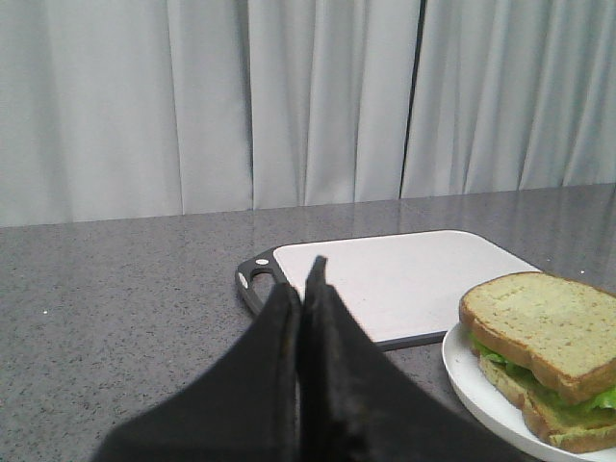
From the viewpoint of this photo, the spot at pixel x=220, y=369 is 8 centimetres away.
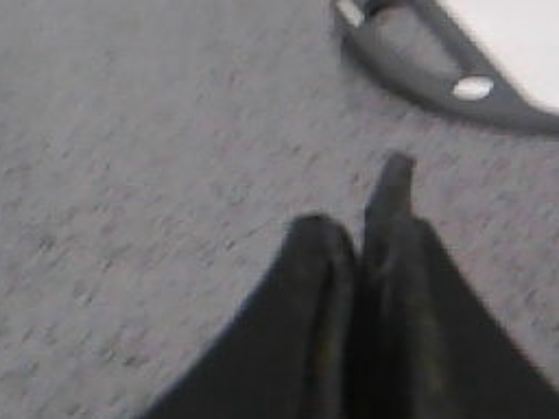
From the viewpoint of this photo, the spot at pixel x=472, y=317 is 10 centimetres away.
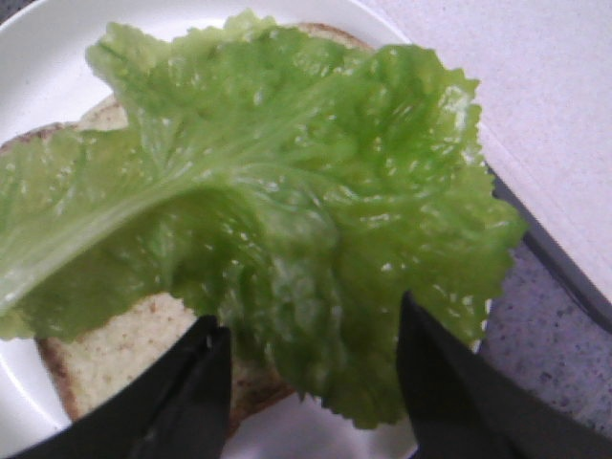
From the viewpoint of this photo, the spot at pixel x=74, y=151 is 13 centimetres away.
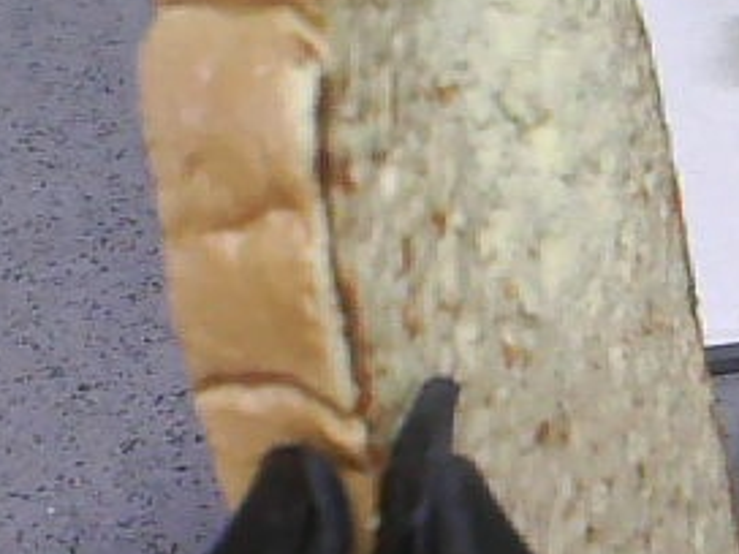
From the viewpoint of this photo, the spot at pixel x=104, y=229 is 43 centimetres away.
